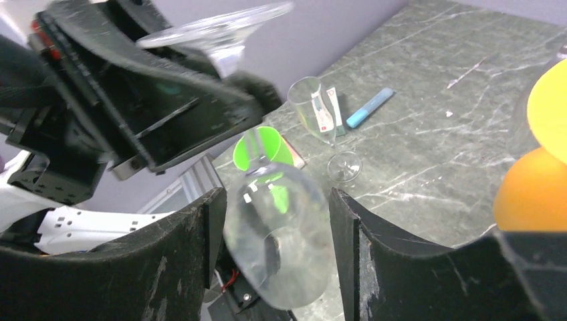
Q1. How far is it from the spot at column 358, row 258 over to the spot at column 297, row 124?
a. 373 millimetres b. 605 millimetres
A1. b

Q2. The spot at column 471, row 133: more than 300 millimetres from the lens or not?
a. No b. Yes
A2. b

Q3. depth from camera for the spot at column 276, row 117
a. 723 millimetres b. 1078 millimetres
A3. a

Q4. Q: distance between the spot at column 141, row 272 and the spot at column 471, row 133?
a. 2304 millimetres b. 556 millimetres c. 1132 millimetres
A4. b

Q5. Length of the straight line joining the spot at column 432, row 233 and the spot at column 438, row 75?
a. 948 millimetres b. 333 millimetres c. 562 millimetres
A5. b

